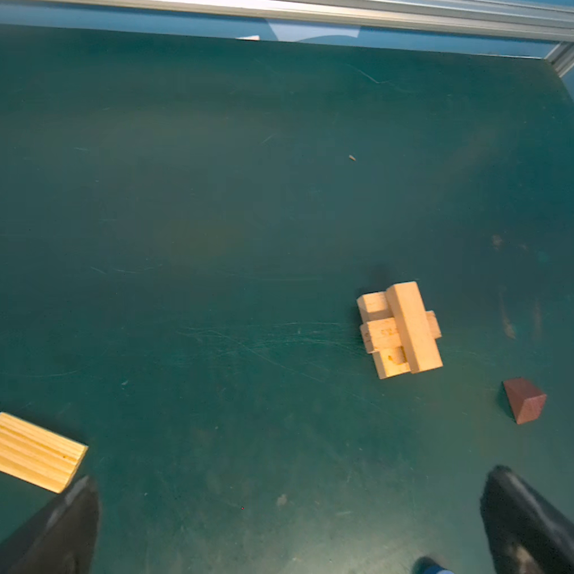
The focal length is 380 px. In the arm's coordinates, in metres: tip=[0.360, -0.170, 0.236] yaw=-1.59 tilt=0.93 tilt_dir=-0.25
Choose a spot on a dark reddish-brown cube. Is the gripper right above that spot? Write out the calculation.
Dark reddish-brown cube: pixel (523, 395)
Spot straight below the gripper: (201, 471)
Error right in the image ≈ 0.311 m
Error up in the image ≈ 0.059 m
Image right, in the arm's axes = (cos(yaw), sin(yaw)) = (cos(-1.59), sin(-1.59)) = (-0.019, -1.000)
Image up, in the arm's axes = (-sin(yaw), cos(yaw)) = (1.000, -0.019)
Move = error right * image right + error up * image up = 0.311 * (-0.019, -1.000) + 0.059 * (1.000, -0.019) = (0.053, -0.312) m
Target = tip + move = (0.360, -0.170) + (0.053, -0.312) = (0.413, -0.482) m
Length of the move = sqrt(0.053^2 + (-0.312)^2) = 0.316 m
Lined up (within 0.02 m)? 0.316 >= 0.02, so no
